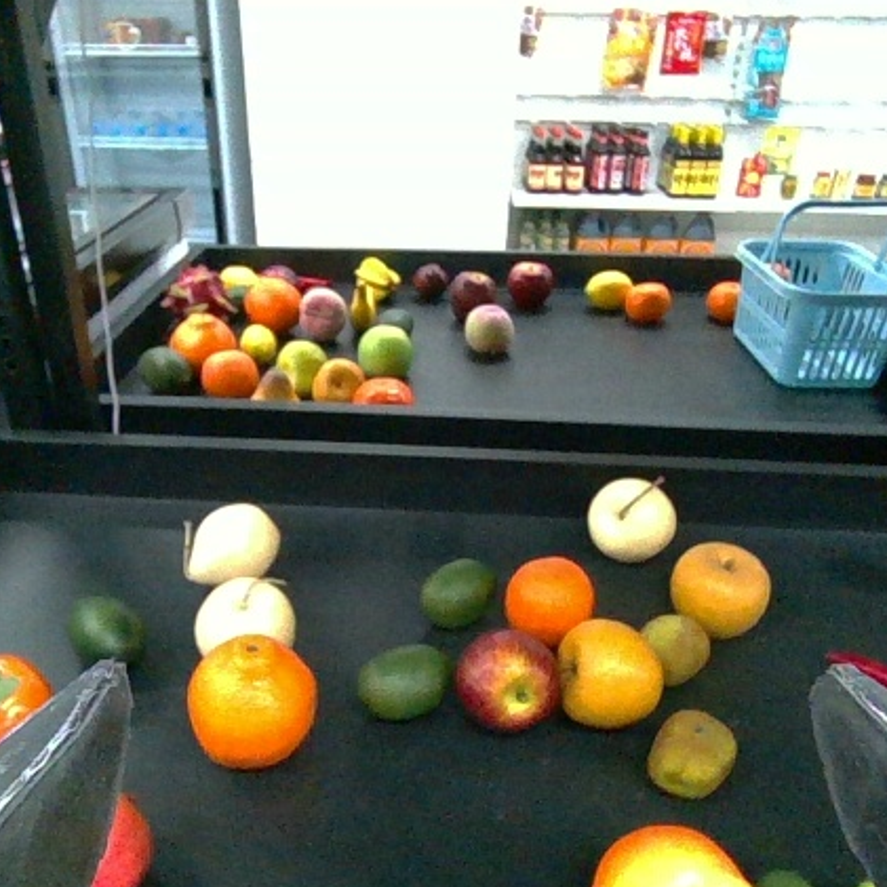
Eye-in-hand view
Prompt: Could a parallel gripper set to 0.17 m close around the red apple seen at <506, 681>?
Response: yes

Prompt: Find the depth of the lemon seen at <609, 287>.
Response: around 1.78 m

